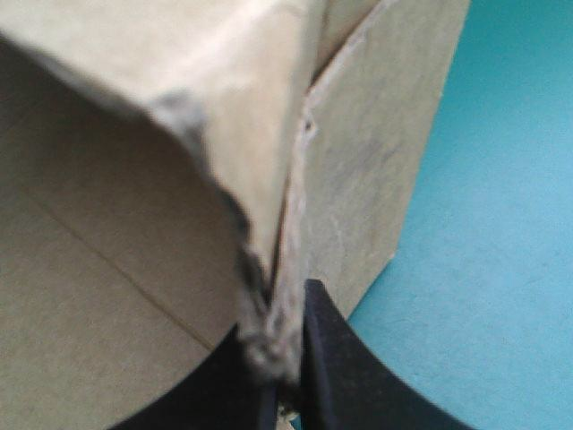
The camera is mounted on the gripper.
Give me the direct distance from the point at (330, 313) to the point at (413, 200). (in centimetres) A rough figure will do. Roughly 18 cm.
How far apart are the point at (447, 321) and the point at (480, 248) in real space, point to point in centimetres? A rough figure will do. Roughly 5 cm.
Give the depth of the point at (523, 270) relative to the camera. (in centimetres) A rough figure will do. Roughly 24 cm.
